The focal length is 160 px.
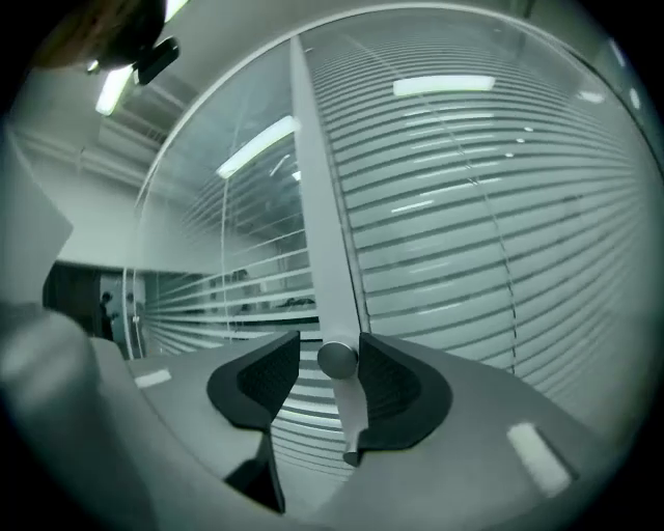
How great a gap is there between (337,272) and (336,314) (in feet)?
0.113

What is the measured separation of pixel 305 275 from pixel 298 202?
0.087 meters

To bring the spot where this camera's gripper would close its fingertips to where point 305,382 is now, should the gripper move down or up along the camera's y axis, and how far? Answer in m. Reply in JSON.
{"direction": "down", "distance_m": 0.081}

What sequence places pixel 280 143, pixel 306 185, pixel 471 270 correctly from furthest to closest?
pixel 280 143
pixel 306 185
pixel 471 270

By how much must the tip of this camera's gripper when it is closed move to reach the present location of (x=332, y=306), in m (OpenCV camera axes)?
(0.008, -0.018, 0.013)

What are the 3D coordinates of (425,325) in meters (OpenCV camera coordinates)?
(0.077, 0.052, 0.112)

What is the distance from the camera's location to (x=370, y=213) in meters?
0.134

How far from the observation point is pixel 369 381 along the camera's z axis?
7.4cm

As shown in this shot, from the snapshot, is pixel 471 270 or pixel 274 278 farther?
pixel 274 278

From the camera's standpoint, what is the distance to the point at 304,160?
150 millimetres

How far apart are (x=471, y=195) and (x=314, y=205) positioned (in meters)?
0.140

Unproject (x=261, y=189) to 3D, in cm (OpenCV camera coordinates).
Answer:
(-10.0, -10.5, 20.2)

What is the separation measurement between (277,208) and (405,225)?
15.1 centimetres

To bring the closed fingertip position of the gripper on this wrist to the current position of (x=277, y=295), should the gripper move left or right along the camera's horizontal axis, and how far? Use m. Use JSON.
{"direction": "left", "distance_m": 0.057}

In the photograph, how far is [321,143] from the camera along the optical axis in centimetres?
15.0

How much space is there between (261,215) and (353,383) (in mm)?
215

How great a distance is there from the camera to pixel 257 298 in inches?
7.37

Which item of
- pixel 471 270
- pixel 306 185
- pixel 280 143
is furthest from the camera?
pixel 280 143

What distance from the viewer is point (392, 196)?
0.129 metres

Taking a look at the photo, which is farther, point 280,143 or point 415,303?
point 280,143

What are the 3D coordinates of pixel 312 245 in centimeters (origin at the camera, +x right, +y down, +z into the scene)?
(-1.6, -1.4, 12.9)

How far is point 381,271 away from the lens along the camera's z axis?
0.128m

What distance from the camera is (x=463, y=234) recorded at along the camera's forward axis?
106 mm

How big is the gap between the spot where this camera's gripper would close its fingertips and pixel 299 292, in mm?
68

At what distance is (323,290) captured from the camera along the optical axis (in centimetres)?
12.1

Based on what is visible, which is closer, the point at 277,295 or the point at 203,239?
the point at 277,295

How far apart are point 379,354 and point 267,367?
0.054 m
